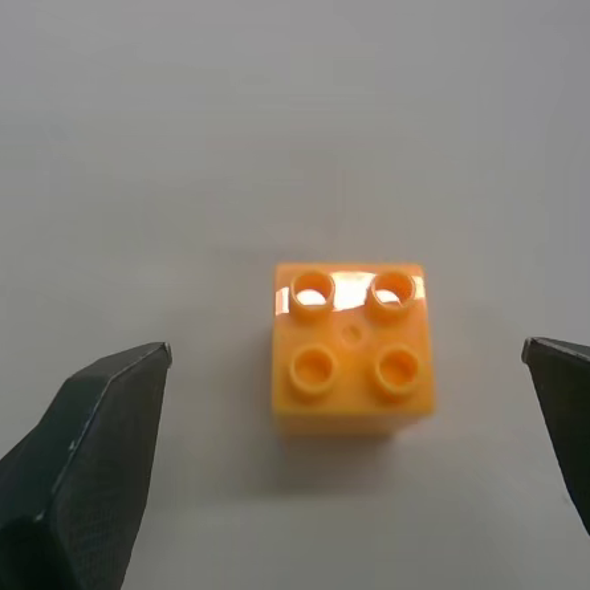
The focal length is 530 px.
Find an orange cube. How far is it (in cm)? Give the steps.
Pixel: (353, 374)
Edges: (273, 349), (430, 349)
Size in the image = 430 - 273 = 157 px
True size ≈ 3.1 cm
Depth = focal length × true size / size in the image = 530 × 3.1 / 157 = 10.5 cm
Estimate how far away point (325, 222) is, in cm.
14.9
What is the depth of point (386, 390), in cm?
9.8
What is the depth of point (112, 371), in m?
0.075
